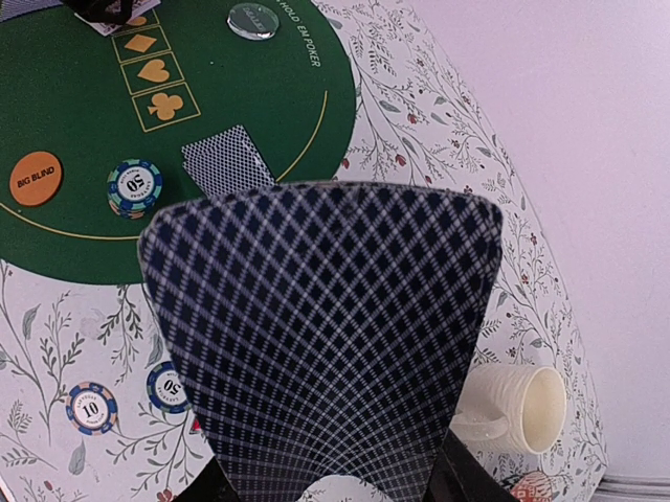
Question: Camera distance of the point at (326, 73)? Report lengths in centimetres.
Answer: 37.8 centimetres

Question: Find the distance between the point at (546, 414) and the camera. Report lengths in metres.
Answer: 0.306 metres

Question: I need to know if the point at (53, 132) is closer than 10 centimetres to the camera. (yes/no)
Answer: No

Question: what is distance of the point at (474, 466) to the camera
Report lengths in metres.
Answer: 0.063 metres

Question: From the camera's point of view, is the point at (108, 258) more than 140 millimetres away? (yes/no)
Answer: Yes

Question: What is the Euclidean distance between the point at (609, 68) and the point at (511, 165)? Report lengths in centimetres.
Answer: 22.0 centimetres

